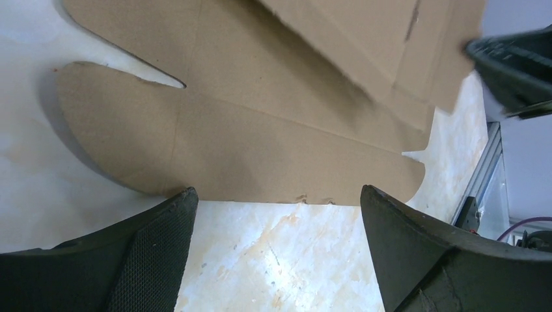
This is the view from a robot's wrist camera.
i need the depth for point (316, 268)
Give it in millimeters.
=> about 234 millimeters
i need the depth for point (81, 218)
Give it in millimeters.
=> about 125 millimeters
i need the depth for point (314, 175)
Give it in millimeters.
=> about 223 millimeters
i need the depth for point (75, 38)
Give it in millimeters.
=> about 120 millimeters
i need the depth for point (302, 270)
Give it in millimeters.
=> about 223 millimeters
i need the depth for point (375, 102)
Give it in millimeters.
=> about 269 millimeters
